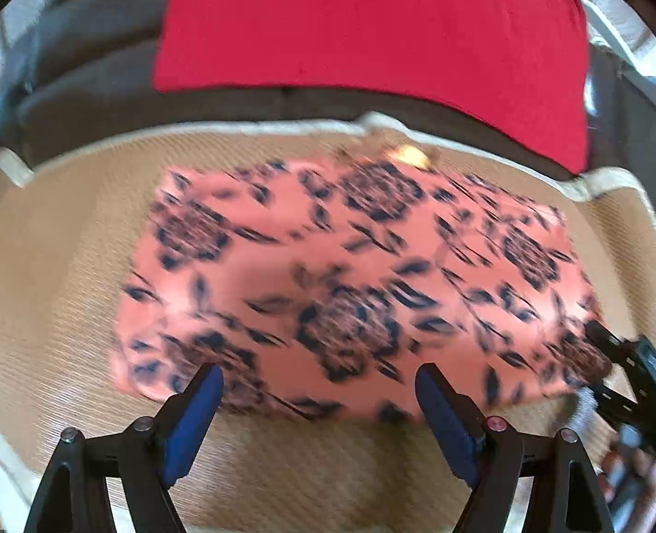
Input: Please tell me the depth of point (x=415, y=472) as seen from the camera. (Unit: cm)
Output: That's 16.1 centimetres.
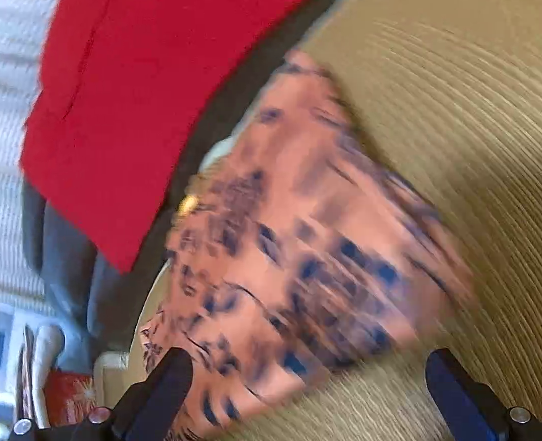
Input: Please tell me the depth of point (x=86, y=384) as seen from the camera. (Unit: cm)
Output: That's 80.4 centimetres.
